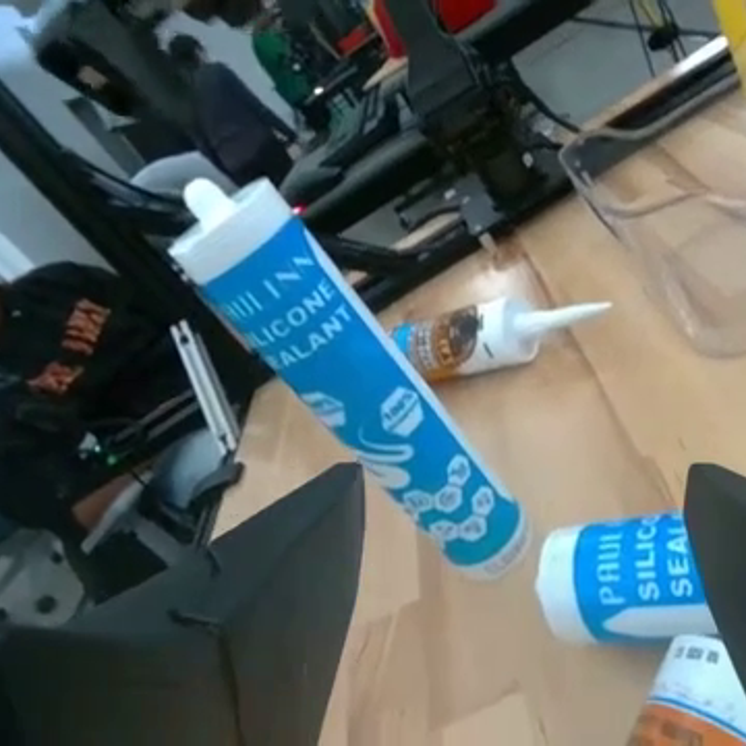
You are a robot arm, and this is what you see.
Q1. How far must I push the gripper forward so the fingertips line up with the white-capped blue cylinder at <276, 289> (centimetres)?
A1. 15.6 cm.

